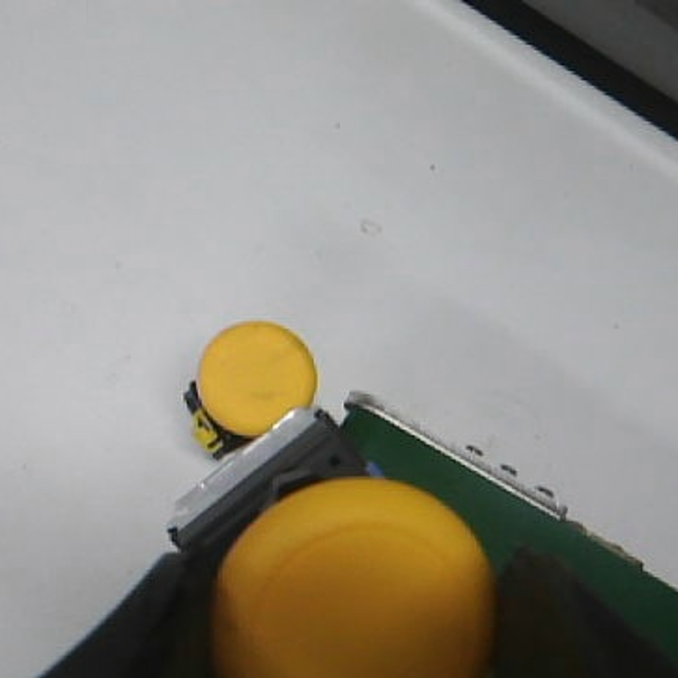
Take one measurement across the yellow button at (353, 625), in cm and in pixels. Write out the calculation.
Actual size ≈ 3.7 cm
Edges: (213, 625), (492, 625)
Size in the image = 492 − 213 = 279 px
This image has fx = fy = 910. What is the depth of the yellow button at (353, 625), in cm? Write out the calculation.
Depth = focal length × actual size ÷ size in the image = 910 × 3.7 ÷ 279 = 12.1 cm
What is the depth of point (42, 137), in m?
0.37
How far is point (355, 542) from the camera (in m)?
0.12
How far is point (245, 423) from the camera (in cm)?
28.7
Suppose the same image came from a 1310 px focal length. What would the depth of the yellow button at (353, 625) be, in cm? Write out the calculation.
Depth = focal length × actual size ÷ size in the image = 1310 × 3.7 ÷ 279 = 17.4 cm
